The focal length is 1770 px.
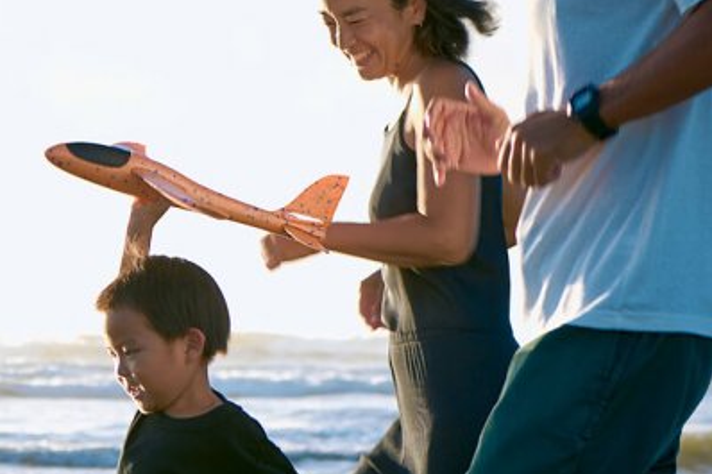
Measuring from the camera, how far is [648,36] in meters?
2.39

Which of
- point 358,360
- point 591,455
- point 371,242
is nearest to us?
point 591,455

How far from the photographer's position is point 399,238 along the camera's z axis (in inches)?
121

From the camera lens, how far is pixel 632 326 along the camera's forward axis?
2.28 m

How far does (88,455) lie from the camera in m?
10.8

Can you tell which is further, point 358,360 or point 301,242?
point 358,360

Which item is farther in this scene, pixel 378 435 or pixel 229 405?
pixel 378 435

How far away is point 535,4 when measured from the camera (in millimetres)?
2468

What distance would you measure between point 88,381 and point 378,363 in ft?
15.5

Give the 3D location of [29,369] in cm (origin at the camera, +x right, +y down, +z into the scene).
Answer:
(-367, 149, 1993)

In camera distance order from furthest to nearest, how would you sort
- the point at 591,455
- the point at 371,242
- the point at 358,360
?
the point at 358,360 > the point at 371,242 > the point at 591,455

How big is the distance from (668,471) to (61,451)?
28.5 feet

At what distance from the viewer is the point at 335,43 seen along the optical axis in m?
3.32

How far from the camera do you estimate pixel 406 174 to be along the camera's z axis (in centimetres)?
321

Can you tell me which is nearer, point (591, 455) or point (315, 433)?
point (591, 455)

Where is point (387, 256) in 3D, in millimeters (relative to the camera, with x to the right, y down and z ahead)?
(54, 34, 3088)

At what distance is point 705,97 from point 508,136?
0.32m

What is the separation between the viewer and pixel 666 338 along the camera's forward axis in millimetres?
2297

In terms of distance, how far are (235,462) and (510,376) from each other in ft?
3.86

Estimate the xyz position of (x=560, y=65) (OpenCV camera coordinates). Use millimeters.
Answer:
(279, -234, 2424)

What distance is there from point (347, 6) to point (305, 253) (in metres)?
0.46

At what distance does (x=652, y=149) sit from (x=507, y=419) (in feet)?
1.35

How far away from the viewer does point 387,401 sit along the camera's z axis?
16.5m
